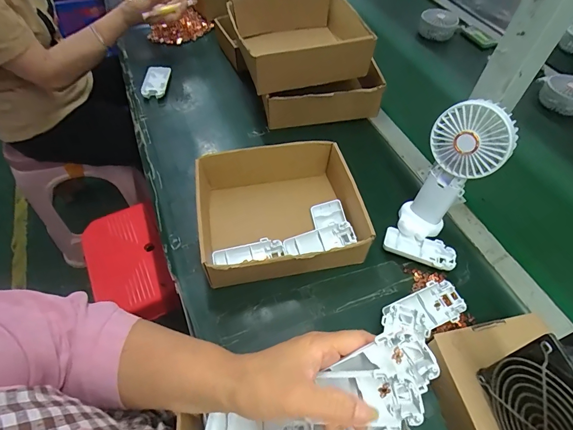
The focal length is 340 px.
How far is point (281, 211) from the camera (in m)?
0.446
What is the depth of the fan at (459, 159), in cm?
43.6
